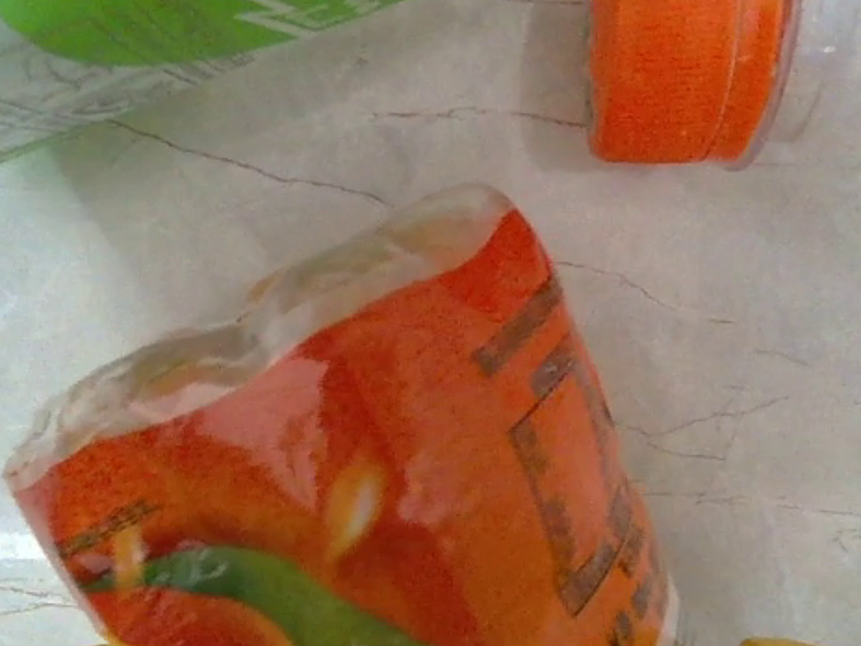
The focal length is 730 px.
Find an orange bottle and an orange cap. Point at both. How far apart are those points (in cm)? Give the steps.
Orange bottle: at (398, 607), depth ≈ 5.8 cm
Orange cap: at (685, 60), depth ≈ 7.6 cm
Offset across the image ≈ 6.0 cm
Depth offset = 7.6 − 5.8 = 1.8 cm
Distance = √(offset across the image² + depth offset²) = √(6.0² + 1.8²) = 6.3 cm
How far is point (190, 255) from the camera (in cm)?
11.2
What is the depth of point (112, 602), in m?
0.06
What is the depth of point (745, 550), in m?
0.13
